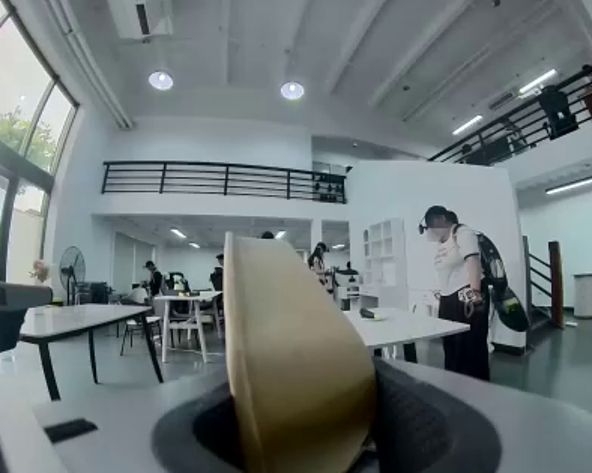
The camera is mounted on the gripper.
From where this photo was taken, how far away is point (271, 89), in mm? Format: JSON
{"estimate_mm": 5524}
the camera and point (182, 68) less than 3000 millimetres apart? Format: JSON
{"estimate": false}
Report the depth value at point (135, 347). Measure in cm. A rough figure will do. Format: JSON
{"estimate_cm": 245}
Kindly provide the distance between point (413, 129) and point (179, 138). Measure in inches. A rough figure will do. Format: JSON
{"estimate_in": 262}
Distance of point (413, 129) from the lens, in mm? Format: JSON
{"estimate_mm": 6308}
